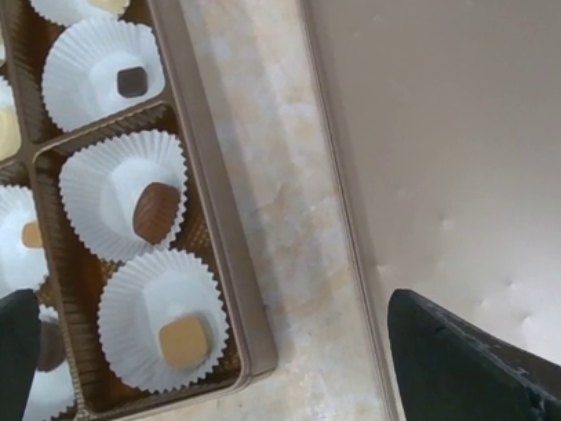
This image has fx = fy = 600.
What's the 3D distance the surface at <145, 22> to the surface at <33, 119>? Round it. 9cm
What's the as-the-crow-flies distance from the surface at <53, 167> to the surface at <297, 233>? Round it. 15cm
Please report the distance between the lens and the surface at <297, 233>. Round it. 35cm
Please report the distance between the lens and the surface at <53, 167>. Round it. 35cm
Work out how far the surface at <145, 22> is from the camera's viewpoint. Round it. 36cm
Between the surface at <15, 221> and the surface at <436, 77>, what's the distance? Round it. 28cm
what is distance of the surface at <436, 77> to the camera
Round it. 34cm
